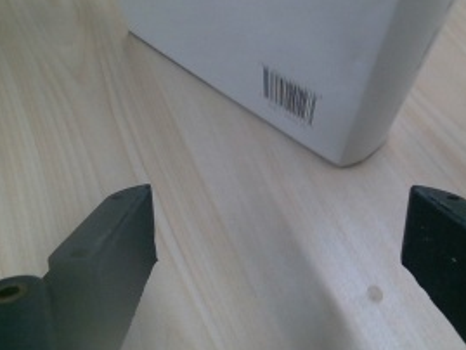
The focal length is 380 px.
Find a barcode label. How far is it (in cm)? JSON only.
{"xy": [284, 94], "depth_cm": 15.9}
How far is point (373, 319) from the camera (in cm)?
14.5
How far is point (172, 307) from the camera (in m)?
0.151
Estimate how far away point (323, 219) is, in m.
0.164
